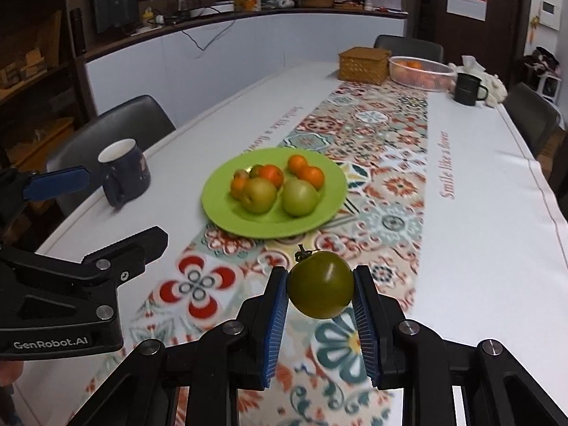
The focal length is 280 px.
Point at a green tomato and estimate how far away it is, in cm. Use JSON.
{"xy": [321, 286], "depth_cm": 10.5}
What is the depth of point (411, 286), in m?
0.304
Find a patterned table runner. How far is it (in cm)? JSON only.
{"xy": [362, 180], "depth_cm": 46.4}
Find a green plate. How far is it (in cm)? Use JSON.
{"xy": [224, 219], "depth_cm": 36.4}
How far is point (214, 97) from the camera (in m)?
1.395
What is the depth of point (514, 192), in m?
0.446
